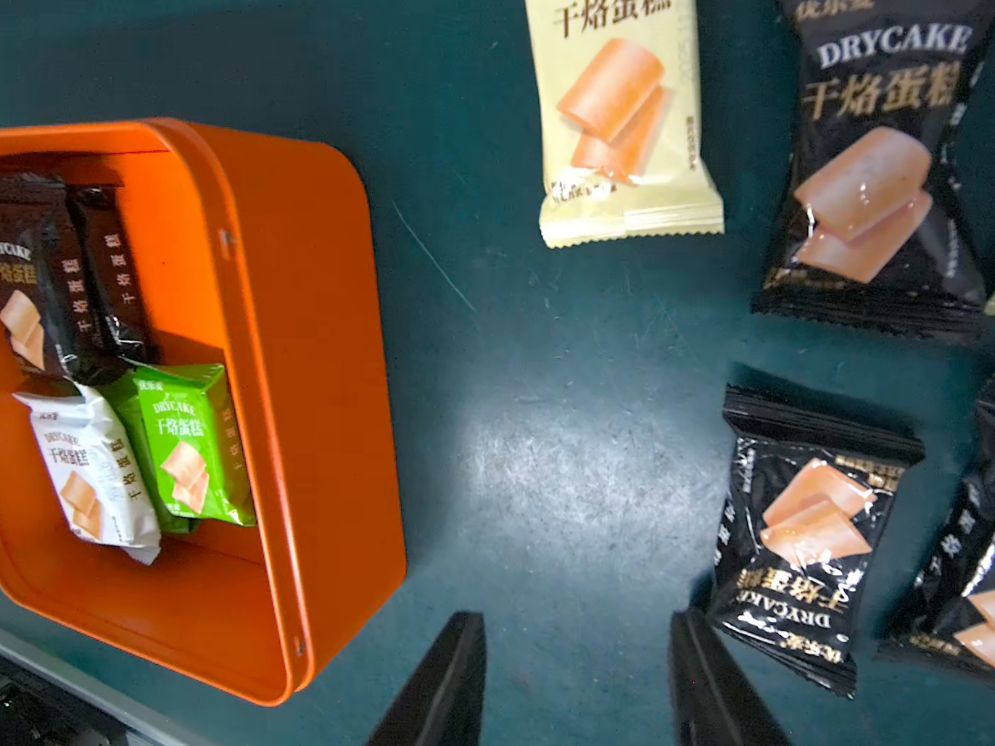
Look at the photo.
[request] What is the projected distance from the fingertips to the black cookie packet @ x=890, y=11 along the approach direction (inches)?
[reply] 2.5 inches from the fingertips.
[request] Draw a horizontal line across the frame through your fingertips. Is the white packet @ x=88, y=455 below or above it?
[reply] The white packet @ x=88, y=455 appears above the fingertips in the frame.
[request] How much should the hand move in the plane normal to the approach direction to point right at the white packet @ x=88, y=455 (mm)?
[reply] The alignment correction needed for the white packet @ x=88, y=455 in the tool frame is 217 millimetres to the left and 42 millimetres down.
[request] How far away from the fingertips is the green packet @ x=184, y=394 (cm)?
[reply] Around 21.3 centimetres to the green packet @ x=184, y=394.
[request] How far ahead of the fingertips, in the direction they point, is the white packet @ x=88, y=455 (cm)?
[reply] Something like 11.6 centimetres.
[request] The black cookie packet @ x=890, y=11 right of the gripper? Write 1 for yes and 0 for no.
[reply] 1
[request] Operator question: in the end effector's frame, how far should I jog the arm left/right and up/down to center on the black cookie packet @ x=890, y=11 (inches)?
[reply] Go 2.6 inches to the right and 4.1 inches up.
